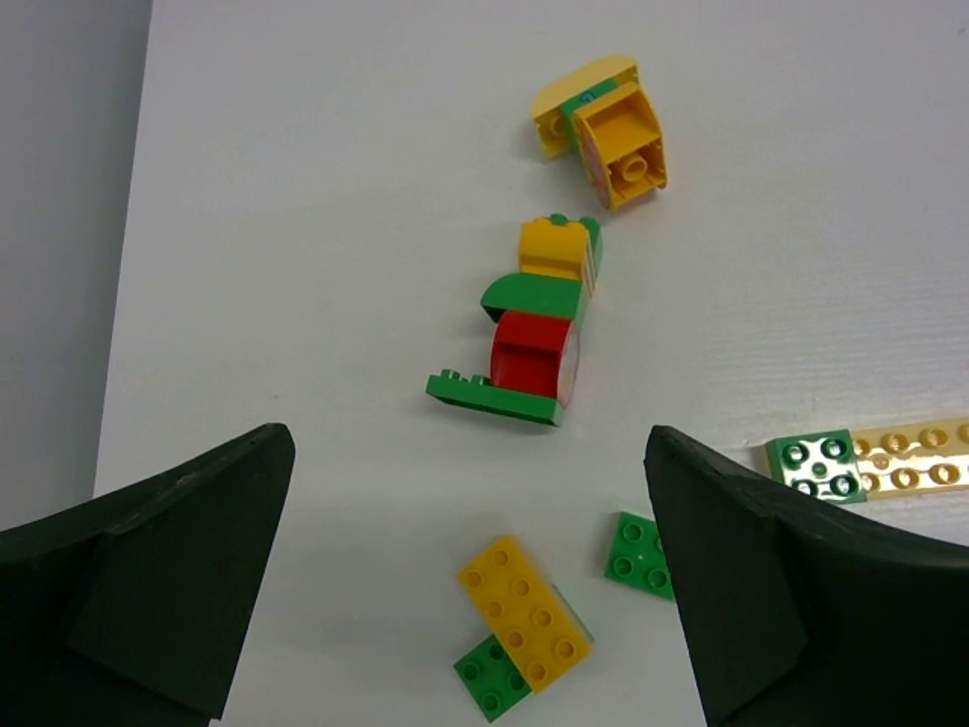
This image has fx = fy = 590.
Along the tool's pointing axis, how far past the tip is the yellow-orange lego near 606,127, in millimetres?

Approximately 200 mm.

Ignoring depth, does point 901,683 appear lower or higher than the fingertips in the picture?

Point 901,683 is lower in the picture.

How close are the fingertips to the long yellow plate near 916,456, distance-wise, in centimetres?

The long yellow plate near 916,456 is 23.1 cm away.

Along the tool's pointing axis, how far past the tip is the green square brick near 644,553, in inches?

Close to 1.0 in.

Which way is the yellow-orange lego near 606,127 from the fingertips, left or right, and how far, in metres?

Roughly 0.065 m to the right.

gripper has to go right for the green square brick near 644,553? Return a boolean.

true

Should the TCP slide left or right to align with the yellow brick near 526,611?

Right, no doubt.

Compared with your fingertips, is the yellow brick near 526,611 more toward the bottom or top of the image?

The yellow brick near 526,611 is closer to the bottom edge than the fingertips.

